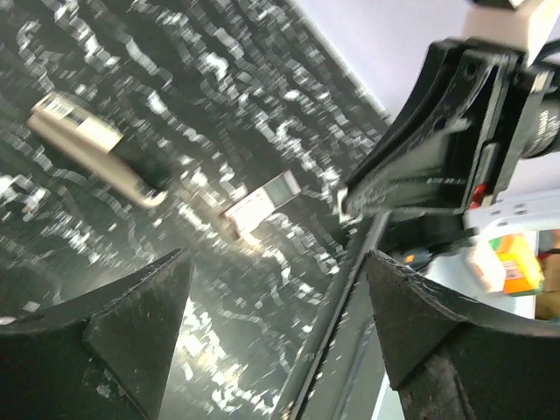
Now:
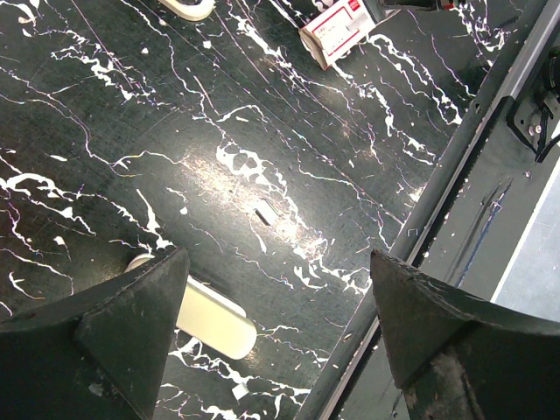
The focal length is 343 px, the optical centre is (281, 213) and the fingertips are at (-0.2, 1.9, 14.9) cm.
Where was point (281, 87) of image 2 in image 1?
[207, 251]
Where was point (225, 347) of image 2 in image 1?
out of view
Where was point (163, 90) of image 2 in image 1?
[124, 252]
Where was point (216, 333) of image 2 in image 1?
out of view
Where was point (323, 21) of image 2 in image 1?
[238, 208]
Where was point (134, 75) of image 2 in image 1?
[104, 242]
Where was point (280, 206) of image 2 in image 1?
[204, 340]
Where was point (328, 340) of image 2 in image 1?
out of view
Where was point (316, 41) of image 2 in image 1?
[232, 221]
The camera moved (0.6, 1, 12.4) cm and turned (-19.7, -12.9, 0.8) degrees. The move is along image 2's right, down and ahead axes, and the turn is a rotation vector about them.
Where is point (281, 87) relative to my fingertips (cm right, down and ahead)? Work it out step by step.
In image 1: (207, 251)
Lens distortion: small
Corrected for the turn = (207, 251) rotated by (19.7, 12.9, -0.8) degrees = (285, 132)
Parallax in y = 132 − 87 = 45 px
Pixels from centre = 132 − 213 = -81 px
Depth = (focal length × move down − pixels from centre × move ahead) ÷ parallax = (343 × 1 − (-81) × 12.4) ÷ 45 = (343 − (-1004.4)) ÷ 45 = 1347.4 ÷ 45 = 29.9 cm
Right of the camera = (x − centre x) × depth ÷ focal length = (281 − 281) × 29.9 ÷ 343 = 0.0 cm
Down from the camera = (y − centre y) × depth ÷ focal length = (87 − 213) × 29.9 ÷ 343 = -11.0 cm
Offset = (right, down, depth) − fingertips = (0.0, -11.0, 29.9) − (-0.2, 1.9, 14.9) = (0.2, -12.9, 15.0) cm
If I closed now, would that point be between the fingertips? no
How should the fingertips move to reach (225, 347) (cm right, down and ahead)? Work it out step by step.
In image 1: out of view, so can't triangulate
Depth by eye ≈ 24.0 cm
Right of the camera = (x − centre x) × depth ÷ focal length = (225 − 281) × 24.0 ÷ 343 = -3.9 cm
Down from the camera = (y − centre y) × depth ÷ focal length = (347 − 213) × 24.0 ÷ 343 = 9.4 cm
Offset = (right, down, depth) − fingertips = (-3.9, 9.4, 24.0) − (-0.2, 1.9, 14.9) = (-3.7, 7.5, 9.1) cm
If I closed now, would that point be between the fingertips? no
